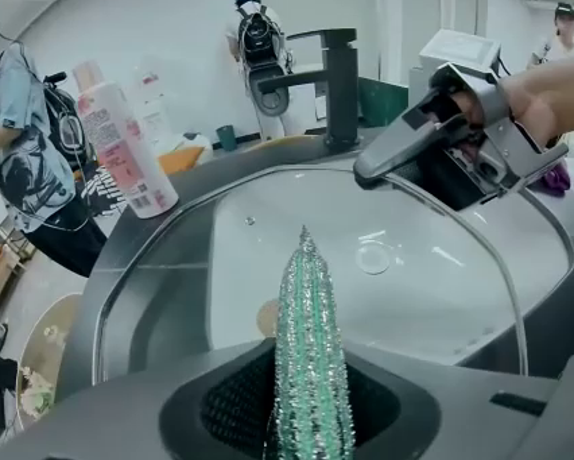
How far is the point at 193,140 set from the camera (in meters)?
1.952

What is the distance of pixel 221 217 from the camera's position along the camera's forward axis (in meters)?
0.257

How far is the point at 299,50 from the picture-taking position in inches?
78.80

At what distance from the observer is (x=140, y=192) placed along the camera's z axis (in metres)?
0.238

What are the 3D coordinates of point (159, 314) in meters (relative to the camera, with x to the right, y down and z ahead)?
(-0.116, 0.076, 0.158)

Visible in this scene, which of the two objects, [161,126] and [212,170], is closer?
[212,170]

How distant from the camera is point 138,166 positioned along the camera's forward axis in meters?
0.219

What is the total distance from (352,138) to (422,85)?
16.1 centimetres

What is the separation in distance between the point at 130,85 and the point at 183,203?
8.632ft

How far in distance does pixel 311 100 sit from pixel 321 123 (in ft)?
0.952

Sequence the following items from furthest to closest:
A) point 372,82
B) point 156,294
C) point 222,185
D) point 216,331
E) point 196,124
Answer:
point 196,124
point 372,82
point 222,185
point 156,294
point 216,331

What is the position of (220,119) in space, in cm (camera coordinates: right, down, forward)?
(-82.9, -137.6, 229.3)

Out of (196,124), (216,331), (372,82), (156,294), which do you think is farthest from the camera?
(196,124)

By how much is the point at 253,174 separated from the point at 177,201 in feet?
0.410

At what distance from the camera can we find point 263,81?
0.259 metres

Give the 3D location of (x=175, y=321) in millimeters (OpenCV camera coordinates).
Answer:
(-96, 78, 152)

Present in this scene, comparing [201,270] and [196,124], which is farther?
[196,124]

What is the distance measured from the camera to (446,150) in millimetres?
151

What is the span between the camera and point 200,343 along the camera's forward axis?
0.138m

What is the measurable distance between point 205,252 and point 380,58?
3306 mm

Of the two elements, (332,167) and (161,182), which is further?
(332,167)

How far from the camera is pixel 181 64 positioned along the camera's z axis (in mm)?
1766

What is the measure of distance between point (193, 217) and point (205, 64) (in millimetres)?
2564
